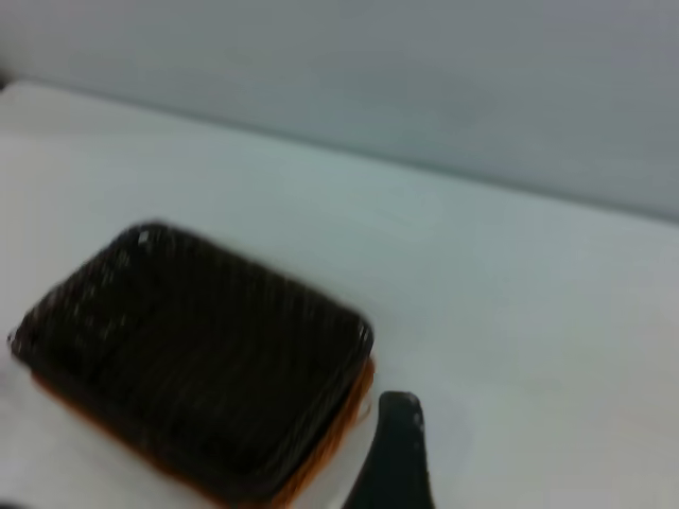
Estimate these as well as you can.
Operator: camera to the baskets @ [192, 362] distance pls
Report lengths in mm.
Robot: Approx. 691 mm.
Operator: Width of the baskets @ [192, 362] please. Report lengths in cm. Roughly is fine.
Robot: Approx. 20 cm.
